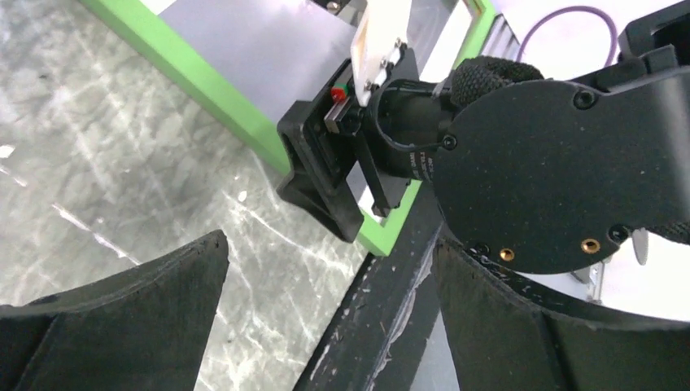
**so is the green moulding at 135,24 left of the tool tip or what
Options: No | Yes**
Yes

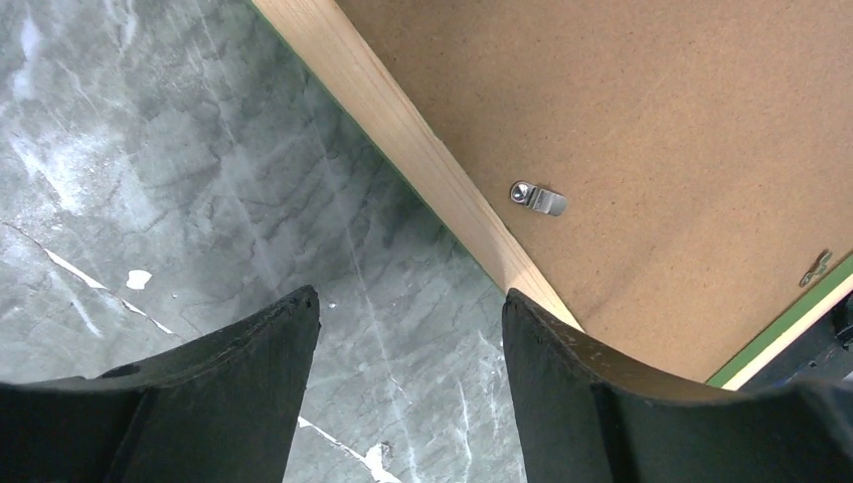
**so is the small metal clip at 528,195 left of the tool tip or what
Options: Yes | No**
No

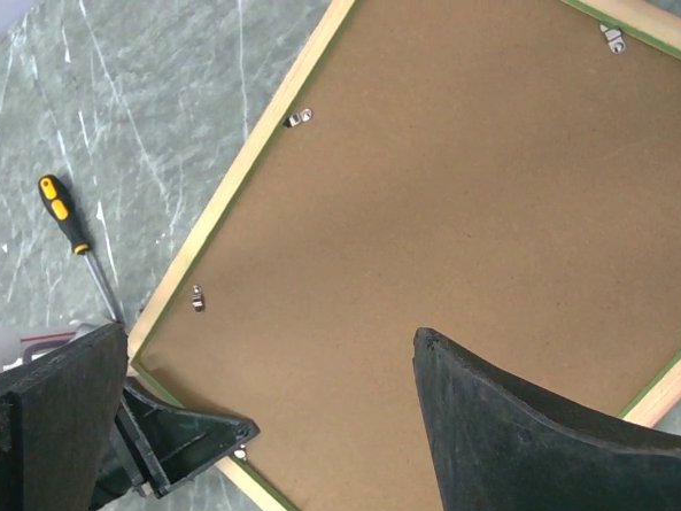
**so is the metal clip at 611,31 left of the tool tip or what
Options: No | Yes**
No

